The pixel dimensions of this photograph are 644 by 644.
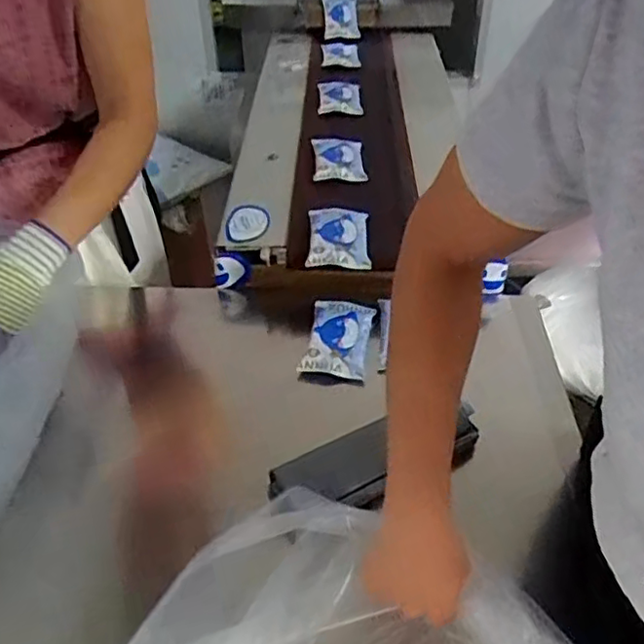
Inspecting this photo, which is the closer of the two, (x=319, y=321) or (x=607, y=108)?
(x=607, y=108)

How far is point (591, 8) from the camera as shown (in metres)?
0.238

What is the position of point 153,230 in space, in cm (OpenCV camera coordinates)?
(-28.4, -15.5, 107.1)

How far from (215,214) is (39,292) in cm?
90.5

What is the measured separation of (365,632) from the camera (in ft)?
1.825

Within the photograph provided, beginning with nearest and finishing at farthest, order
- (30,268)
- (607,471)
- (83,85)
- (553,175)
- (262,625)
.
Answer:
(553,175)
(607,471)
(262,625)
(30,268)
(83,85)

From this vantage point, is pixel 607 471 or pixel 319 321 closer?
pixel 607 471

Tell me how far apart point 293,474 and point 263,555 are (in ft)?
0.465

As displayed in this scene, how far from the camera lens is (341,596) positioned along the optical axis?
565 millimetres

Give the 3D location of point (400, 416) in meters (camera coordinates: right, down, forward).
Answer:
(0.061, 0.073, 0.482)

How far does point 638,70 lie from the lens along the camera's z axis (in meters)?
0.229

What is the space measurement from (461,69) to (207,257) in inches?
33.69

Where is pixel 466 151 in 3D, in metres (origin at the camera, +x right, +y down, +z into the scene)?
(0.083, -0.098, 0.360)

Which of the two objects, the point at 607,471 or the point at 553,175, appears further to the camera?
the point at 607,471

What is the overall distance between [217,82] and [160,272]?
87.7 centimetres

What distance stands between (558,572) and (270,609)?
1.089 feet

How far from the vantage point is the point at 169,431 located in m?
1.027

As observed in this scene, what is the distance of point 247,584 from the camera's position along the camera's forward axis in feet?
1.713

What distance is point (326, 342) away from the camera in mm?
832

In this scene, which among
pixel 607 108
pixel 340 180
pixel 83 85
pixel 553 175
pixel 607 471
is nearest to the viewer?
pixel 607 108

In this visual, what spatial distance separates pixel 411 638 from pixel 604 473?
230mm

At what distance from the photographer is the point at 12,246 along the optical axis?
69.3cm

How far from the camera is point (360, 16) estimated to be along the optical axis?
1638 millimetres
